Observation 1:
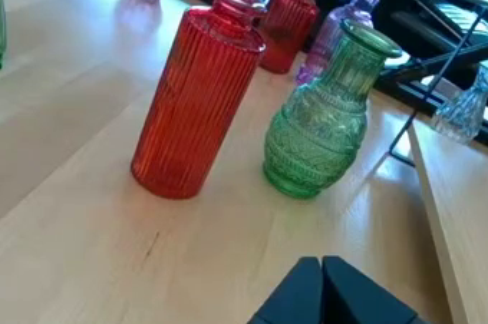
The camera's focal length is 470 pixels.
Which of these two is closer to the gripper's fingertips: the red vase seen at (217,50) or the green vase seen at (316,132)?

red vase

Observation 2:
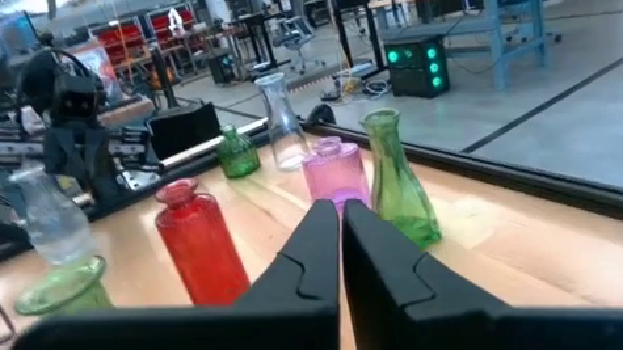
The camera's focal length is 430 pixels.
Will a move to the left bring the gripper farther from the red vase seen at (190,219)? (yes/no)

no

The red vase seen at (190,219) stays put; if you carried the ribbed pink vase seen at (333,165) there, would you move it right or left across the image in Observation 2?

left

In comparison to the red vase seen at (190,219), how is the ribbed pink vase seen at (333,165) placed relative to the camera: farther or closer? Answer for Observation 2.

farther

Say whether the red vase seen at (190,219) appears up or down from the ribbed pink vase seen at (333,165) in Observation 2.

down

